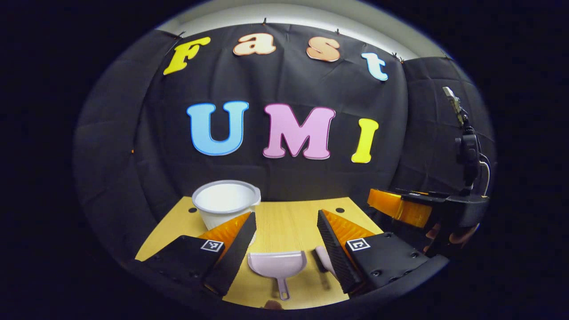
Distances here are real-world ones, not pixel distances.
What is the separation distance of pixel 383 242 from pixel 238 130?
0.50m

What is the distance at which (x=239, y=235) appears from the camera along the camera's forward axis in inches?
3.99

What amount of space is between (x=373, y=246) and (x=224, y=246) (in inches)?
3.79

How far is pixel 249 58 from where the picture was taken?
1.169ft

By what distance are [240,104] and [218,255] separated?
0.48 metres

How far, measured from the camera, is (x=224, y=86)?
0.40 metres

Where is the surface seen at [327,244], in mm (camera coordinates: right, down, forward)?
(37, 80, 99)

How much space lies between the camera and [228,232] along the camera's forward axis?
9.8 cm

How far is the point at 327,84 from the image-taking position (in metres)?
0.44

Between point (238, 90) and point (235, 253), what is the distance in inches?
19.46

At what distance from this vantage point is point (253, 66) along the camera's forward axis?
370mm

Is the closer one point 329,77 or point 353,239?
point 353,239

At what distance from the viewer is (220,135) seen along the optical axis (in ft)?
1.54

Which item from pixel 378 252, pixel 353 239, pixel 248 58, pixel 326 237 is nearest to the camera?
pixel 378 252

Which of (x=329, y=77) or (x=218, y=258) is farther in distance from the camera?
(x=329, y=77)

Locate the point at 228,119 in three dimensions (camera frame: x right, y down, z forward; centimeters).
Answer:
(-19.3, -17.0, 45.0)

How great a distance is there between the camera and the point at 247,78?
1.253 ft
